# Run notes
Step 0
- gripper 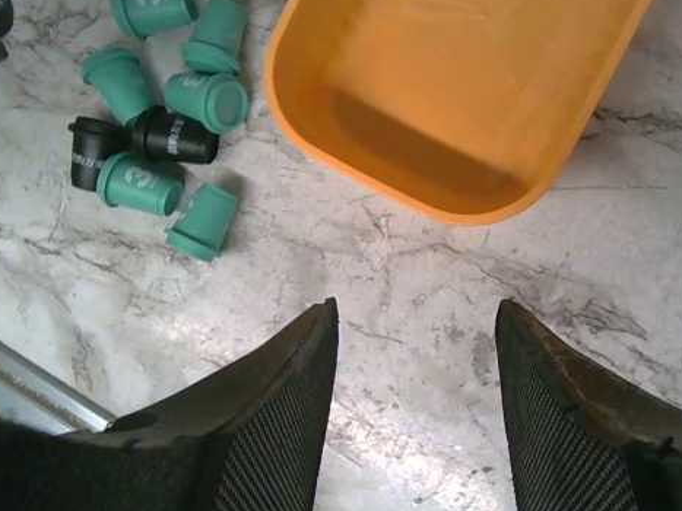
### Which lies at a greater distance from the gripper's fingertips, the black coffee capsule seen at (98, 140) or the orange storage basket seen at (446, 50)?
The black coffee capsule

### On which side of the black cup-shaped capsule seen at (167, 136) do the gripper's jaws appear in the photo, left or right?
Right

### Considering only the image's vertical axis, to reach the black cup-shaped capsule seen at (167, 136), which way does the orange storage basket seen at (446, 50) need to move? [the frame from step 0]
Down

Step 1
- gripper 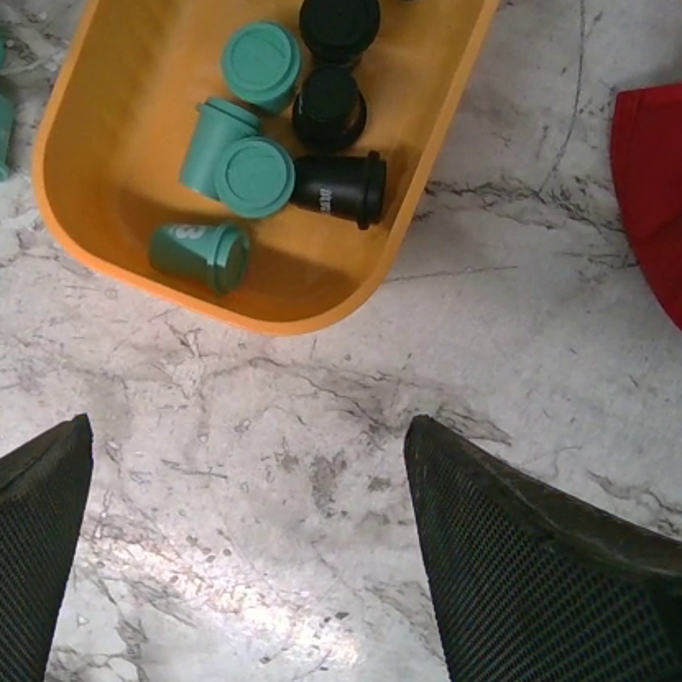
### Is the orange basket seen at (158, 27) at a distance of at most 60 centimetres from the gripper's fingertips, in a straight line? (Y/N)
Y

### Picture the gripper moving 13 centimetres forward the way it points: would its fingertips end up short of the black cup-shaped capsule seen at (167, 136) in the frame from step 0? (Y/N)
Y

